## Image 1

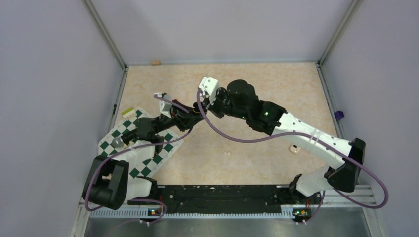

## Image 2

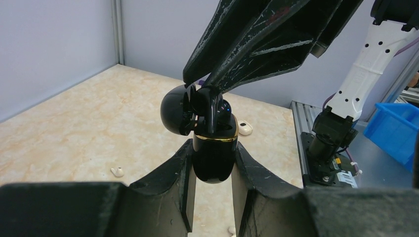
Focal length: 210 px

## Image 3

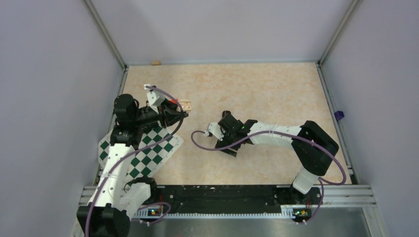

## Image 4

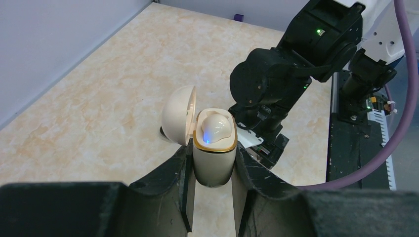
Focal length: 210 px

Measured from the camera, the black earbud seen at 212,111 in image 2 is 101 millimeters away.
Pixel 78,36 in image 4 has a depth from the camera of 628 millimeters.
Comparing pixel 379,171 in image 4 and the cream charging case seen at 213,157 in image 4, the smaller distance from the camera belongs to the cream charging case seen at 213,157 in image 4.
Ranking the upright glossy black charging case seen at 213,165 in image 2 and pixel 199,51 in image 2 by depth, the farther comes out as pixel 199,51 in image 2.
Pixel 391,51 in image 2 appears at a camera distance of 393 millimeters.
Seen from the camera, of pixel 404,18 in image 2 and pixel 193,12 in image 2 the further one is pixel 193,12 in image 2.
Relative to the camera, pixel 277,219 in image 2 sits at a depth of 46 millimeters.
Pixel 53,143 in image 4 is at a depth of 462 millimeters.
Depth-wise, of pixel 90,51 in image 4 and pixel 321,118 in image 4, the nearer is pixel 321,118 in image 4.
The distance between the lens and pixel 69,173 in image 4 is 424 millimeters.
